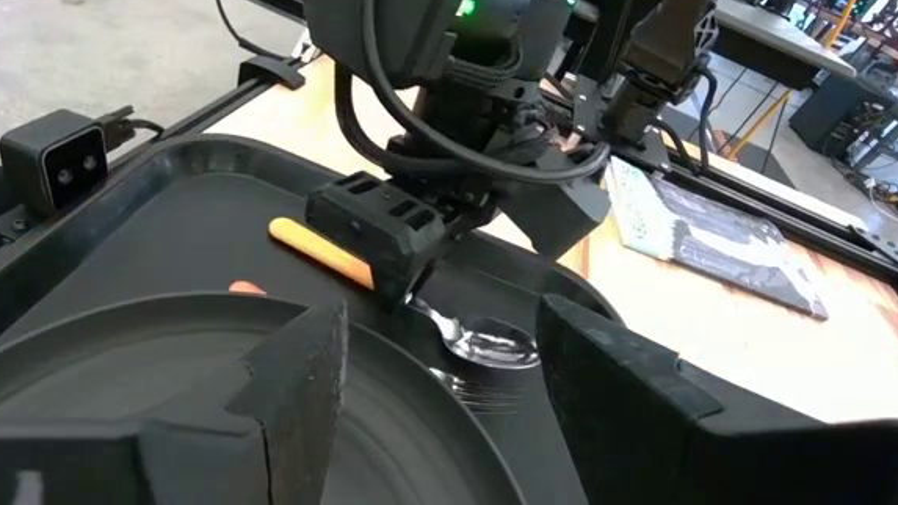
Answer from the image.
Operator: How far would my fingertips travel in a straight line to get to the orange handle near <287, 231>?
Robot: 0.245 m
Operator: How far is the silver fork from where the fingertips are?
Robot: 0.209 m
Operator: Is the spoon near <483, 339> still farther away than 0.35 m along the line the tool tip is pointing? Reply YES or NO.
Robot: NO
Operator: How much approach distance remains between the fingertips and the tray near <162, 236>?
Robot: 0.193 m
Operator: Alignment to the spoon near <483, 339>, two components please: lateral and vertical.
Robot: right by 0.042 m and down by 0.128 m
Operator: In this wrist-cam shot, is the tray near <162, 236> on the left or the right side of the fingers?
Robot: left
